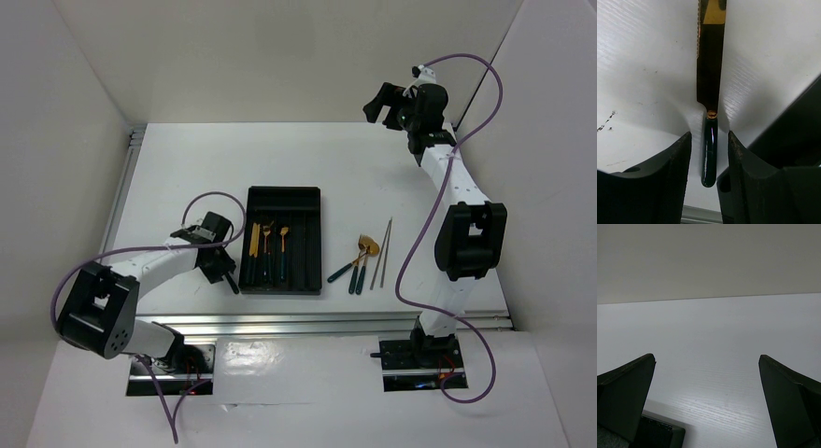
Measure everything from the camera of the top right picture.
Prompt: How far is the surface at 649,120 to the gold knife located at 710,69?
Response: about 0.058 m

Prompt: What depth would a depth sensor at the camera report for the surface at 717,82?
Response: about 0.123 m

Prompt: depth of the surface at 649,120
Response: about 0.136 m

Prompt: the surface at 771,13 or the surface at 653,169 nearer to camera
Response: the surface at 653,169

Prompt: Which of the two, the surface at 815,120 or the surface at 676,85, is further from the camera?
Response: the surface at 815,120

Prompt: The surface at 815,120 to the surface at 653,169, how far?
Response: about 0.134 m

